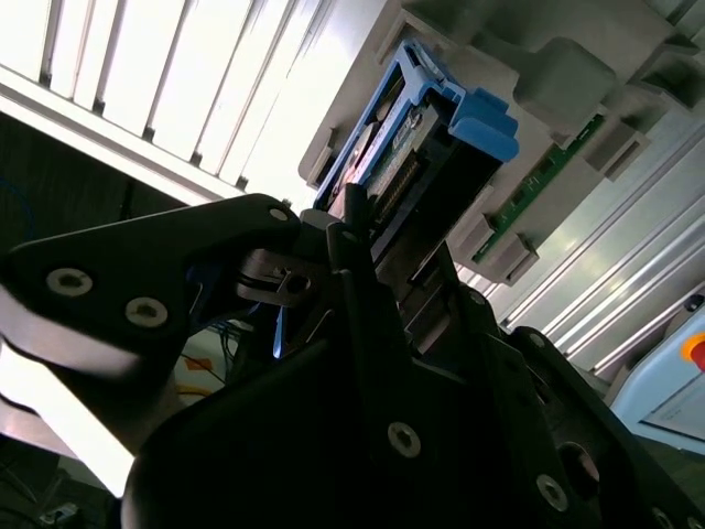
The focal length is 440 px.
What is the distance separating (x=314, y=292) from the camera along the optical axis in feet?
0.387

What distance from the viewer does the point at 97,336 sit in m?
0.064

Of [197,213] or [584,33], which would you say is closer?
[197,213]

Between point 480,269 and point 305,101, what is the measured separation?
0.195 m

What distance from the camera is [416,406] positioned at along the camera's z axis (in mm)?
74

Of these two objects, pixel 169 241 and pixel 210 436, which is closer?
pixel 210 436

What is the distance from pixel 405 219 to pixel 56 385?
9.9 cm

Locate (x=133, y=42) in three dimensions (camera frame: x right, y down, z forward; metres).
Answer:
(-0.153, -0.155, 0.304)

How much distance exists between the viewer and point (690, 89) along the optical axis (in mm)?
270

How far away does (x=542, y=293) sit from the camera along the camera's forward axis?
400 millimetres

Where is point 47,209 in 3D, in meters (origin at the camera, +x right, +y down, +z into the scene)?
(-0.913, -0.156, 1.298)

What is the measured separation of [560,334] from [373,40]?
1.047 feet

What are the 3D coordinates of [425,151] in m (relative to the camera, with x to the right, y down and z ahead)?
(0.022, -0.033, 0.130)

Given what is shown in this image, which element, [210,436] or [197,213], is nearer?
[210,436]

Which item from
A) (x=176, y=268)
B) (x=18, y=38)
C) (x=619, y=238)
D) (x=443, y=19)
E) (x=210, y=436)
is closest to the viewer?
(x=210, y=436)

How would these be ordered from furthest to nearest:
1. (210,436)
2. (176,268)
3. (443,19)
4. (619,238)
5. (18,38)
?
1. (619,238)
2. (18,38)
3. (443,19)
4. (176,268)
5. (210,436)

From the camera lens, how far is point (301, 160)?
1.119 feet

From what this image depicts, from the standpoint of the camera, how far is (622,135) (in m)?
0.298

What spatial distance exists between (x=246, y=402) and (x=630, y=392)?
1.468 ft

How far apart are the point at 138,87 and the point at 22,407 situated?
30.3cm

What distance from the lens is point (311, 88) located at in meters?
0.314

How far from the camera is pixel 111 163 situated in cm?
35.0

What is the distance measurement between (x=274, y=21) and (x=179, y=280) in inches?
10.64
